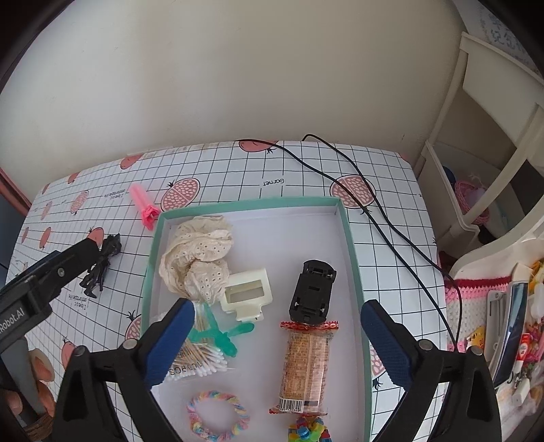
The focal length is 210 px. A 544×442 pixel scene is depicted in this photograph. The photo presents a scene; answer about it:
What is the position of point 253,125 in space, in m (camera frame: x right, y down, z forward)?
(-0.045, -0.235, 0.385)

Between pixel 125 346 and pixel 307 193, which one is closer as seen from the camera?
pixel 125 346

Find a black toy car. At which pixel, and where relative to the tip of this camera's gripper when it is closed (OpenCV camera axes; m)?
(313,291), offset (0.034, 0.012, 0.061)

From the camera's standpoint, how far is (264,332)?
0.199 meters

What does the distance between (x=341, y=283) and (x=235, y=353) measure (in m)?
0.133

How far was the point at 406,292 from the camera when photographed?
0.208m

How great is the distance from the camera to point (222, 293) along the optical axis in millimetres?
187

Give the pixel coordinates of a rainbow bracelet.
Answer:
[218, 418]

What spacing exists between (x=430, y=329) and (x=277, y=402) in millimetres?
193

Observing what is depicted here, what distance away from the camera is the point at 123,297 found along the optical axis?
0.224 metres

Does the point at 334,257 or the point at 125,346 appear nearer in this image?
the point at 125,346

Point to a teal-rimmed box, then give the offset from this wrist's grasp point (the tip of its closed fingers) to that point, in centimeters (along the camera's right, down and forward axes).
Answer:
(350,238), offset (7.9, -3.8, 8.3)

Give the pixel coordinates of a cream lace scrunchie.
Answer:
(197, 258)

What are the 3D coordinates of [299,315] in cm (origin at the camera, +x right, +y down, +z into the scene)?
(2.1, 6.7, 17.6)

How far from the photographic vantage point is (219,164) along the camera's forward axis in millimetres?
319

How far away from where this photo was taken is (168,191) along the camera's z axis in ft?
0.990

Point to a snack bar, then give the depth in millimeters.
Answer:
(306, 364), 162 millimeters

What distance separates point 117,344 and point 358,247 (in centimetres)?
34.1

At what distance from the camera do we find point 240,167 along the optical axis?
31.1 cm

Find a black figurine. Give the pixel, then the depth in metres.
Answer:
(102, 265), 0.224 metres

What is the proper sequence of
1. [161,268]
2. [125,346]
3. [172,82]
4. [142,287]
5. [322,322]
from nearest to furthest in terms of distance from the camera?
[125,346] < [322,322] < [161,268] < [142,287] < [172,82]

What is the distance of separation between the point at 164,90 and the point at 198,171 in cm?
21.7

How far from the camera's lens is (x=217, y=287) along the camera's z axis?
184mm
